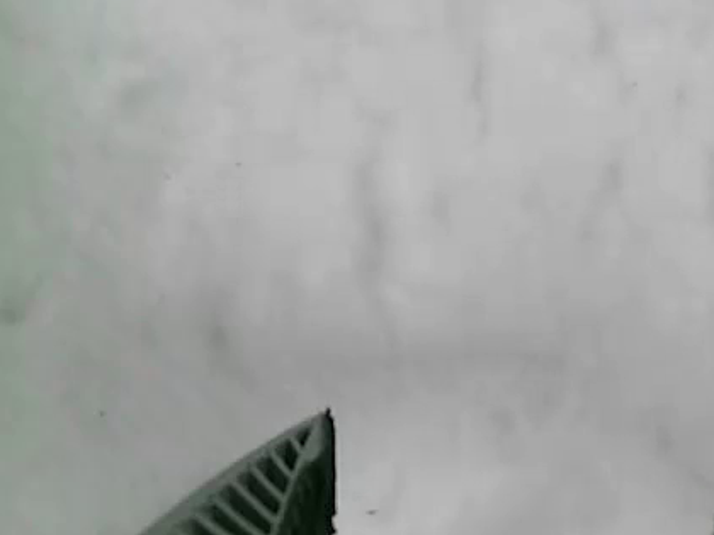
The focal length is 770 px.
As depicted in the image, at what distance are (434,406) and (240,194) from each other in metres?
0.060

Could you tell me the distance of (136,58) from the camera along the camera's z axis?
0.165m

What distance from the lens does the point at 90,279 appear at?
164mm

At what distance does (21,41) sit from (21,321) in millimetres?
59

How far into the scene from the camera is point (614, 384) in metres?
0.152

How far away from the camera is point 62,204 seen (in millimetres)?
166

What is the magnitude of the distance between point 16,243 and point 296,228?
2.37 inches

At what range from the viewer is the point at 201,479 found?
0.526 feet

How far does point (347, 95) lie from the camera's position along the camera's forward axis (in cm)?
16.0

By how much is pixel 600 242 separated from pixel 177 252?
87mm

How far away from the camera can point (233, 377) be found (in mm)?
160

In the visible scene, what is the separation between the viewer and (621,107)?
15.4cm

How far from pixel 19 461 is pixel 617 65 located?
0.149 meters

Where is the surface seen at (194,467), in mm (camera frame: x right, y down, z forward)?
(-34, 42, 161)

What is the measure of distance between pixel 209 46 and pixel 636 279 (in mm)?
100

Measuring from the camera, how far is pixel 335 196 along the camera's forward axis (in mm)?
159

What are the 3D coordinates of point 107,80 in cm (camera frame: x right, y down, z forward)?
(-5.2, -3.9, 16.5)

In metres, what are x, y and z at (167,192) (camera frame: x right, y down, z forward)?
(-0.040, -0.016, 0.163)
